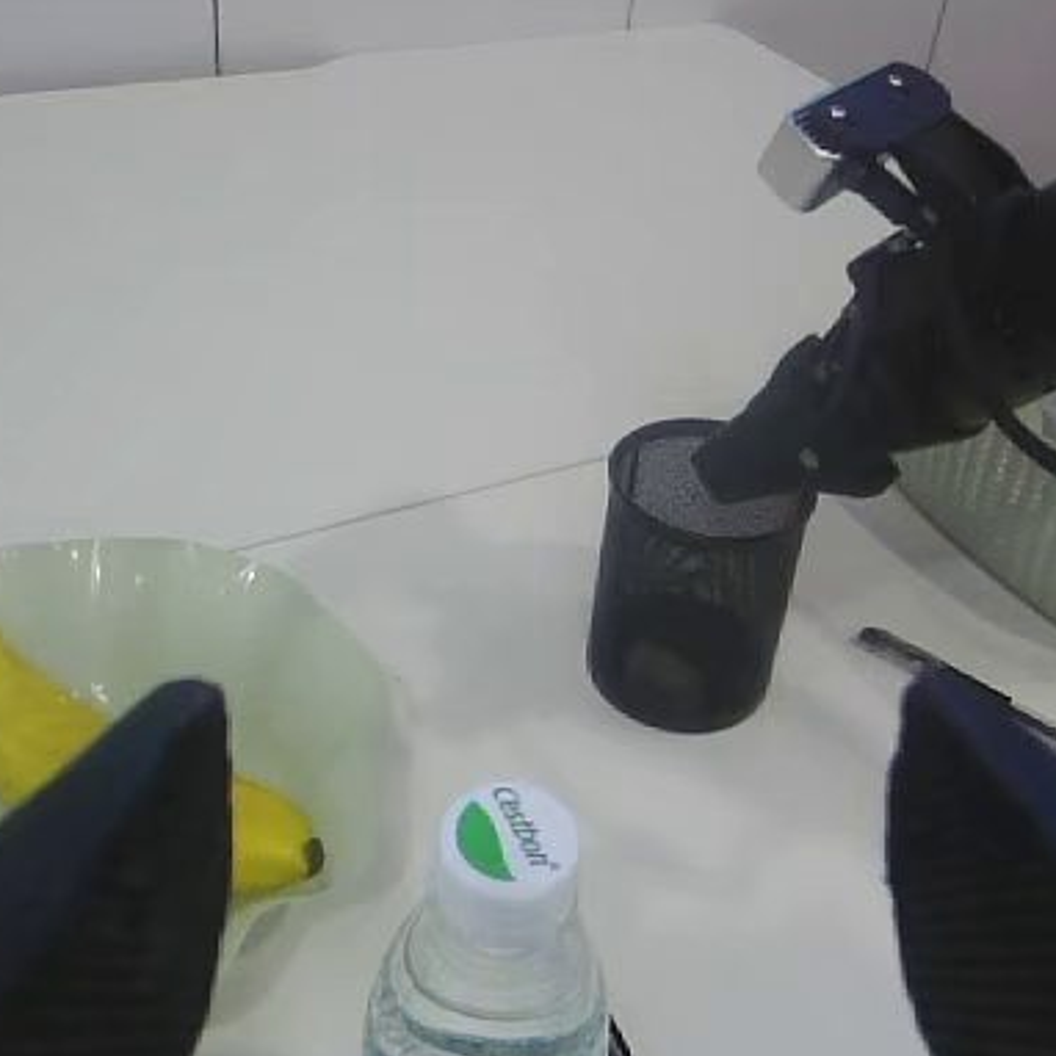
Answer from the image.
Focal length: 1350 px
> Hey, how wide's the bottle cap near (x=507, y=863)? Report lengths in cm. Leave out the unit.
2.9
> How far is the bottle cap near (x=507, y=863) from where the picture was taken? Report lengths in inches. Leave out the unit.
11.3
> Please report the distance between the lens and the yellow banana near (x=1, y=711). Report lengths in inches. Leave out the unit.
19.3
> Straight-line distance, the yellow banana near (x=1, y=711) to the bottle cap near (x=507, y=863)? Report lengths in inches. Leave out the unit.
10.9
